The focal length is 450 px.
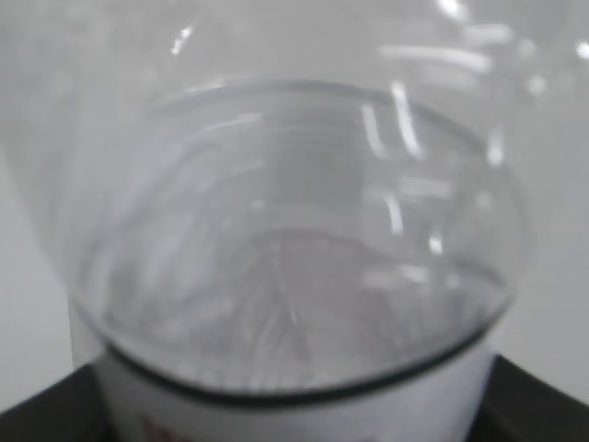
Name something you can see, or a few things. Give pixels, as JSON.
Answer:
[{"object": "bottle", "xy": [294, 231]}]

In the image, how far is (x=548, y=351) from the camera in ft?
1.090
